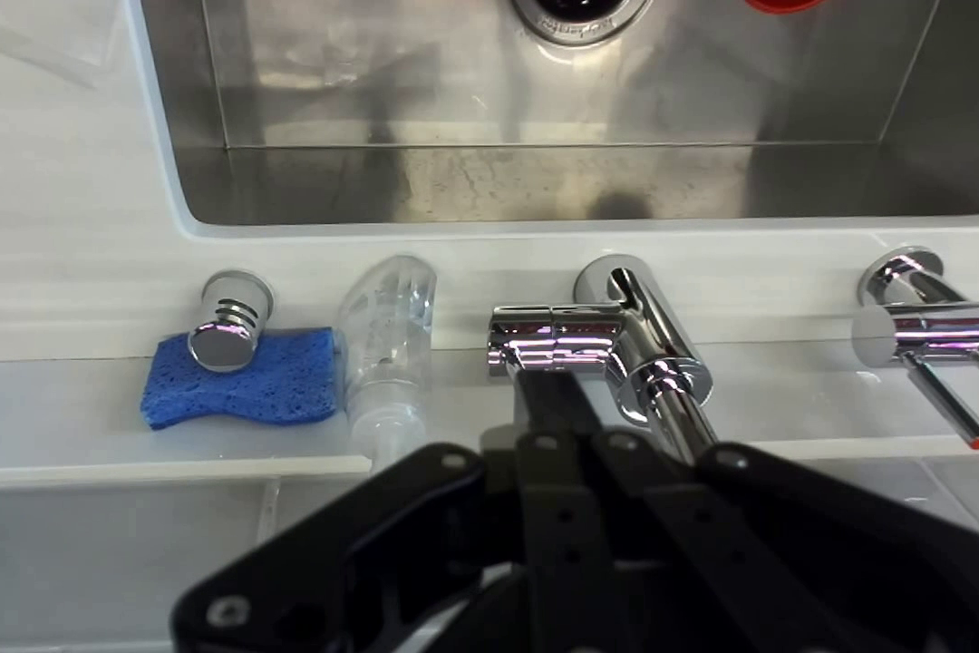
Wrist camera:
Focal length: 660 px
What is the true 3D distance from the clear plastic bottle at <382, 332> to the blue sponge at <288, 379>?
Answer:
Approximately 0.071 m.
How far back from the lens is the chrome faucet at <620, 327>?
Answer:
Approximately 0.380 m.
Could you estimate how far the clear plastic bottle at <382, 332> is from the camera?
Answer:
Approximately 0.386 m.
